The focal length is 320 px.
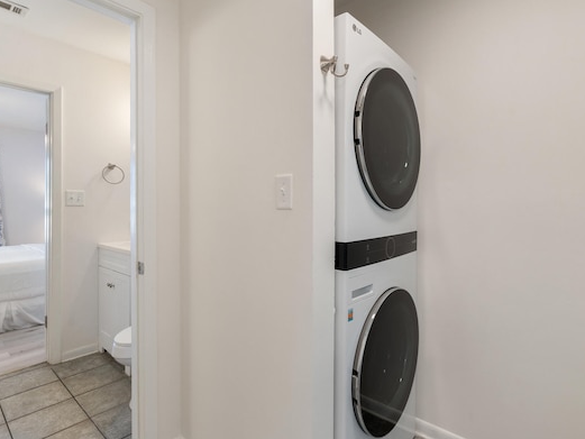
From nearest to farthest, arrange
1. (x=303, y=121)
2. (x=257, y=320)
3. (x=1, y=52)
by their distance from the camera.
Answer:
1. (x=303, y=121)
2. (x=257, y=320)
3. (x=1, y=52)

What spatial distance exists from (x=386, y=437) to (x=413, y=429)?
1.26 feet

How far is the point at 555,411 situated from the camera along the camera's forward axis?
1282 mm

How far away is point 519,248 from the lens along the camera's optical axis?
1.35 meters

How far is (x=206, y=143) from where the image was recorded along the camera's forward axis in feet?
4.69

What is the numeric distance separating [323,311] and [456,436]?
1.12 meters

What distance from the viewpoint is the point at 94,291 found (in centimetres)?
268

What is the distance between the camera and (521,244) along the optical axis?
1.34 metres

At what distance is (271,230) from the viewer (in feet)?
3.75

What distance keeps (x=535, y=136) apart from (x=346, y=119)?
87 cm

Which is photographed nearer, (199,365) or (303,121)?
(303,121)

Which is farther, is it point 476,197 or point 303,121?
point 476,197

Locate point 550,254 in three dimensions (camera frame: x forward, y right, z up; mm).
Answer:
(1276, 1066, -144)

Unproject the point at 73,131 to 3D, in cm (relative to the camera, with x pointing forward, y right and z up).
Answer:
(256, -167, 67)

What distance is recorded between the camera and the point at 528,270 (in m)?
1.33

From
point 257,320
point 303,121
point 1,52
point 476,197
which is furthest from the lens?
point 1,52

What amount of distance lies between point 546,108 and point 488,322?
954mm

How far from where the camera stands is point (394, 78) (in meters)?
1.27

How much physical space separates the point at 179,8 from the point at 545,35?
5.34 feet

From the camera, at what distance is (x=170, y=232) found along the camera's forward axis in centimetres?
157

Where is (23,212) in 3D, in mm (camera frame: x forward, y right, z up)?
(5395, -4286, 112)

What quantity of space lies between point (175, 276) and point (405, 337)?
109 cm

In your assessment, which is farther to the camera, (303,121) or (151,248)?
(151,248)
